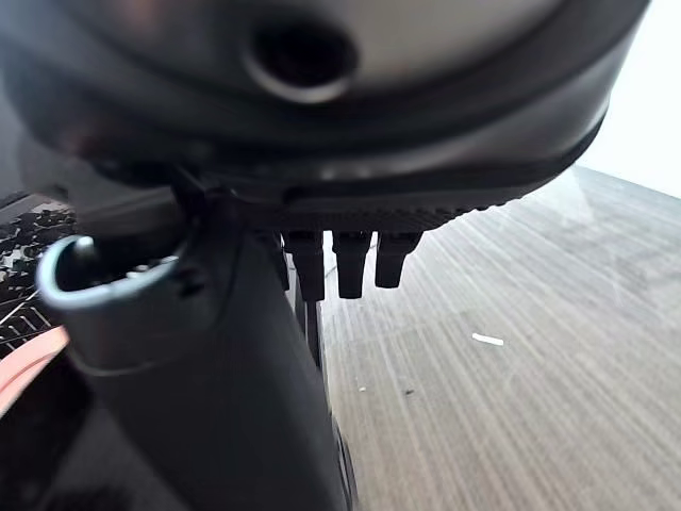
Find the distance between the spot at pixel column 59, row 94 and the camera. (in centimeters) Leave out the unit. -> 4.0
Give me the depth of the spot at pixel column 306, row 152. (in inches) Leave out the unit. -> 1.9
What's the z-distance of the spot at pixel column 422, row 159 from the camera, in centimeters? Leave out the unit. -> 5.1
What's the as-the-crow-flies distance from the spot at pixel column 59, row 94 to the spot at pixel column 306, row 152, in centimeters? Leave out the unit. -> 3.2
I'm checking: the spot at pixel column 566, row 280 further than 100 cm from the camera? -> No.
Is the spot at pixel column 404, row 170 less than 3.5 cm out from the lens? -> No.
